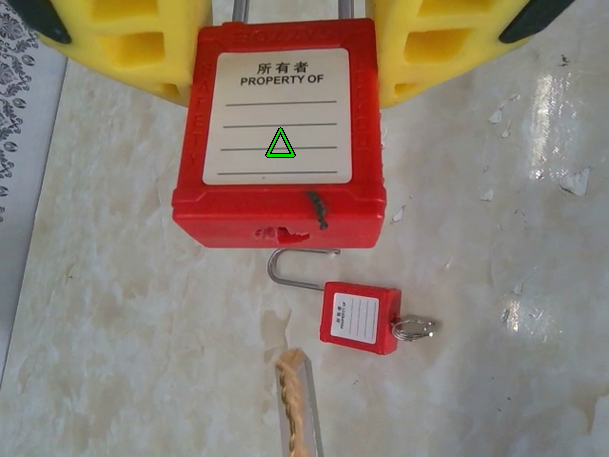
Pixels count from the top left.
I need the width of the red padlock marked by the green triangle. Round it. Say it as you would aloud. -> four centimetres
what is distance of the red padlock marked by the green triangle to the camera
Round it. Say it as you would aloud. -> seven centimetres
